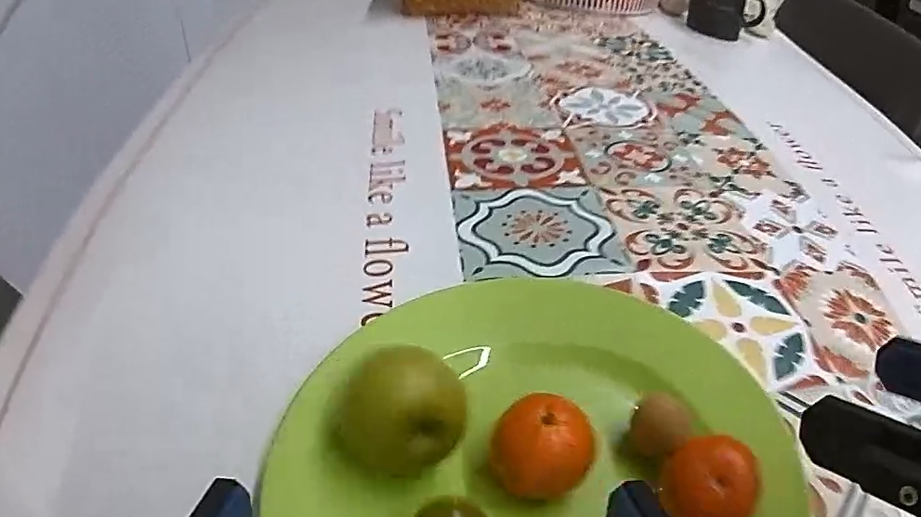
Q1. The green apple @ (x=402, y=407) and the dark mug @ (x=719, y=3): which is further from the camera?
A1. The dark mug.

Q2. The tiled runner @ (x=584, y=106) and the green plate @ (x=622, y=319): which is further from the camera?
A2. The tiled runner.

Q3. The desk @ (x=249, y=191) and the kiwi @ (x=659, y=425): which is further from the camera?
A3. The desk.

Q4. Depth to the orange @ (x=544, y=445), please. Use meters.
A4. 0.20 m.

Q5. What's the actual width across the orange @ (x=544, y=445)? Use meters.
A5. 0.04 m.

